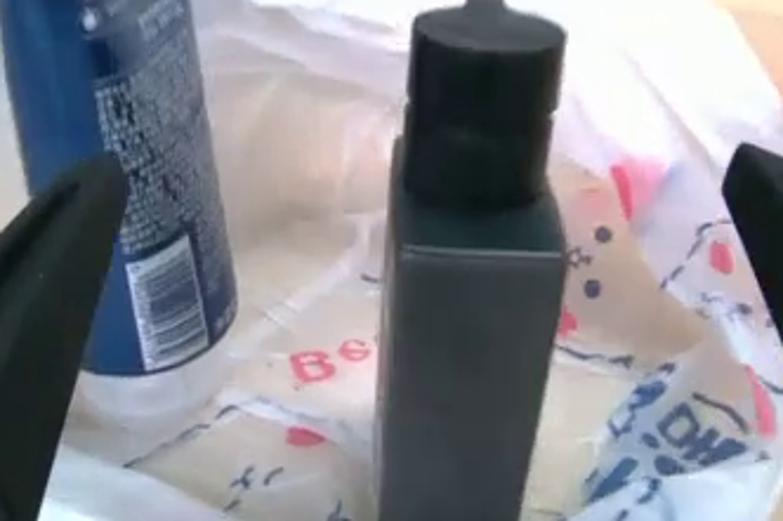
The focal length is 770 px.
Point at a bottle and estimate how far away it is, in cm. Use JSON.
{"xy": [475, 255], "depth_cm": 14.7}
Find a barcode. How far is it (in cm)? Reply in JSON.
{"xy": [166, 277], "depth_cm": 20.2}
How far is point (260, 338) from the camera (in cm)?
26.4
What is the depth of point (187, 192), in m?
0.20
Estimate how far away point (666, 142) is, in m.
0.27
